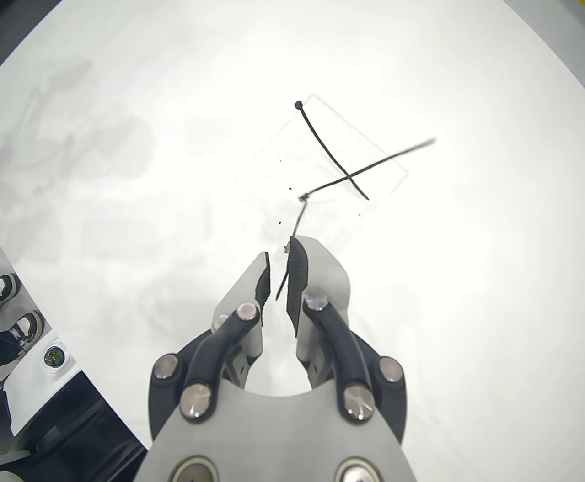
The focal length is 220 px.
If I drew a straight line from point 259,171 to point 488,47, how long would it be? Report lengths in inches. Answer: 10.5
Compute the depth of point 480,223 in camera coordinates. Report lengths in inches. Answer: 7.7
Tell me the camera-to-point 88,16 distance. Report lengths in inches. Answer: 8.0
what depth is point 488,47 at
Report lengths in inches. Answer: 7.7
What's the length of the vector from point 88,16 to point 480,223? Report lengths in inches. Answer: 18.5
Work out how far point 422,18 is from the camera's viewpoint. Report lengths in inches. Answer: 7.8
